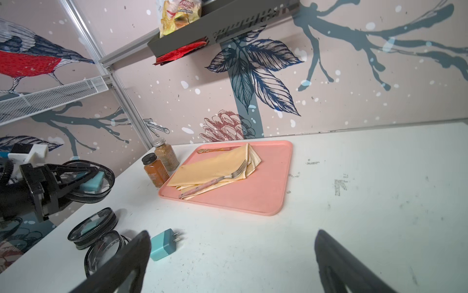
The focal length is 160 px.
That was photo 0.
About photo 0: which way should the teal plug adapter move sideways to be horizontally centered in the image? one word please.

right

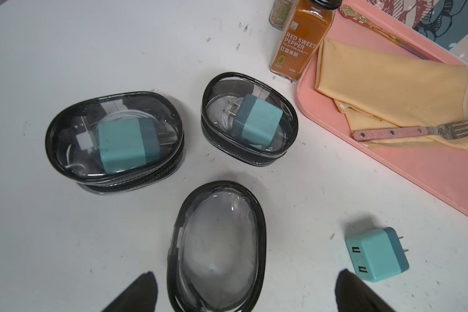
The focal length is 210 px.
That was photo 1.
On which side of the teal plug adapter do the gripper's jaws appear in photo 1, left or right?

left

